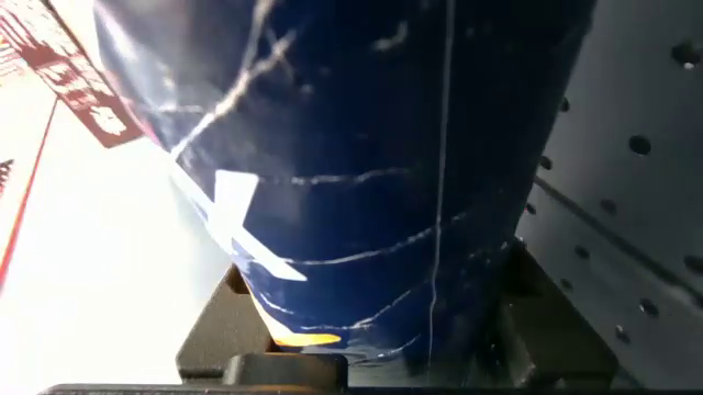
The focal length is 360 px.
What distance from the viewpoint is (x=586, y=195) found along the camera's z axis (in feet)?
0.33

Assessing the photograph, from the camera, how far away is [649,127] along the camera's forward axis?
0.08 m

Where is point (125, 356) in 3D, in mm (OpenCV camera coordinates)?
(-128, 89, 201)

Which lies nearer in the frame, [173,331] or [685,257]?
[685,257]

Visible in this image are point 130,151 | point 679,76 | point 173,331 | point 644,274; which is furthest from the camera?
point 130,151

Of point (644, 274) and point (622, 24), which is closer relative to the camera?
point (622, 24)

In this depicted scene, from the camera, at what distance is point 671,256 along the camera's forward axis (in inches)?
3.40

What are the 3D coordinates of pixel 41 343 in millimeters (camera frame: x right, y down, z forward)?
(-191, 89, 218)

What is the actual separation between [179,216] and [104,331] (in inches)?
3.54

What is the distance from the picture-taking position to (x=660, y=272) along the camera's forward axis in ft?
0.30

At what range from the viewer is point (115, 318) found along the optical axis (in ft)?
0.72

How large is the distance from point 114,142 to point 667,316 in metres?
0.39

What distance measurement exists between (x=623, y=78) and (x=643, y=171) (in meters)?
0.02

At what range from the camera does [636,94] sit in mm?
75

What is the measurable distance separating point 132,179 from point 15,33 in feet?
0.42

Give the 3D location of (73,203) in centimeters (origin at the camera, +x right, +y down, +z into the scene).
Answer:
(-24.6, 0.4, 31.2)

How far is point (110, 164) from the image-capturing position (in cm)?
34.6

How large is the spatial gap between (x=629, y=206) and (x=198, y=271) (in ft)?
0.74

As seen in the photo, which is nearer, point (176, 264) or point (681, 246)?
point (681, 246)

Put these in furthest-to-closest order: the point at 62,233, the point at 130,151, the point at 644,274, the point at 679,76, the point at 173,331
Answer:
the point at 130,151, the point at 62,233, the point at 173,331, the point at 644,274, the point at 679,76

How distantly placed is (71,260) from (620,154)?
0.33 meters

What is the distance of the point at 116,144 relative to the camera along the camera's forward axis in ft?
1.09

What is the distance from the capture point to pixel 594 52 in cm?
8.0
